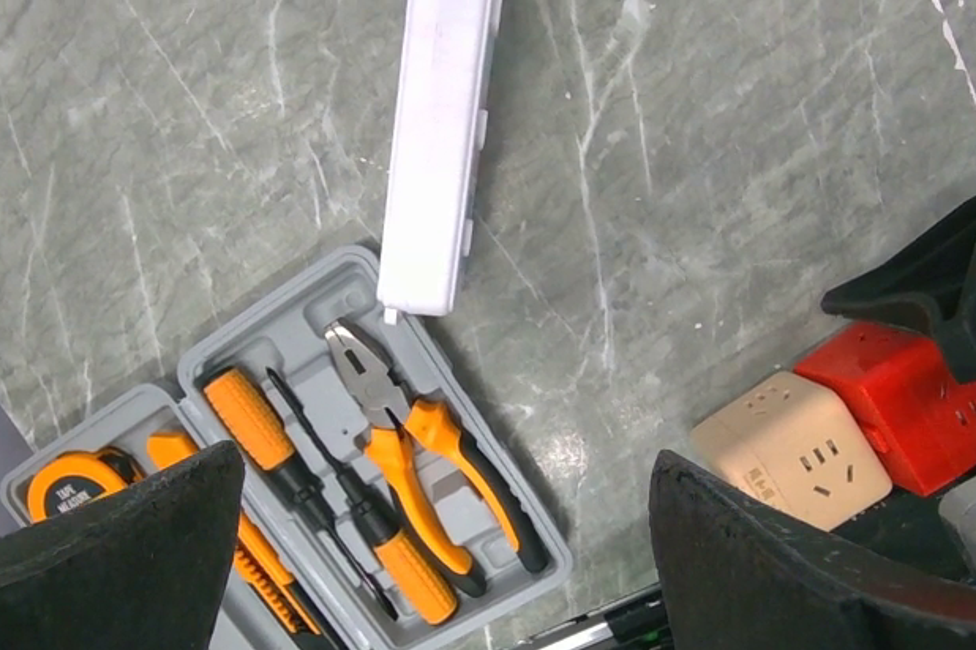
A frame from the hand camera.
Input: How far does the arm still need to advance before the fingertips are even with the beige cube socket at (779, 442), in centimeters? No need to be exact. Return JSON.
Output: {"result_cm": 8}
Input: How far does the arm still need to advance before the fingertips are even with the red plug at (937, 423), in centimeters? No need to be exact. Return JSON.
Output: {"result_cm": 8}
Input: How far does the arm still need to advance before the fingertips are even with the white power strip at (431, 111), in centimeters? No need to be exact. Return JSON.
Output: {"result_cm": 15}
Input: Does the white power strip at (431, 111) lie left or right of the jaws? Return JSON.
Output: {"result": "left"}
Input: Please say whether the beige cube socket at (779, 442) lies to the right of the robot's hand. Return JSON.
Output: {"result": true}
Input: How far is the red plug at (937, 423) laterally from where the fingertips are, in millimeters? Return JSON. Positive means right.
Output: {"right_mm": 192}
